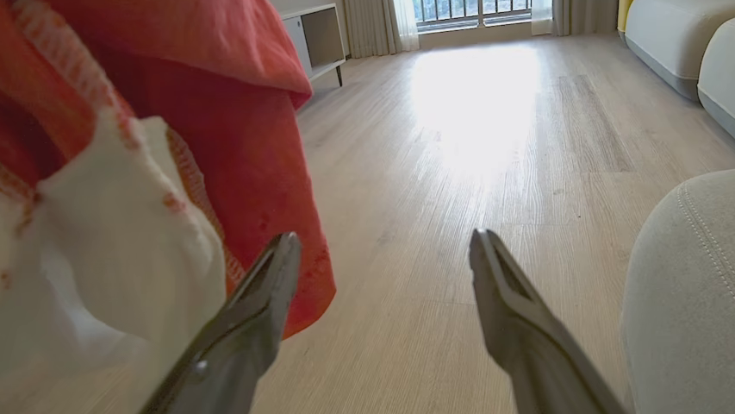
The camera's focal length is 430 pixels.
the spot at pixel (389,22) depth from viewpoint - 3.3m
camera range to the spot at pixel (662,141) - 1.3m
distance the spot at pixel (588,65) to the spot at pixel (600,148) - 1.1m
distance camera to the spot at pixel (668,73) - 1.6m
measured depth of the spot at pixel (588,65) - 2.2m
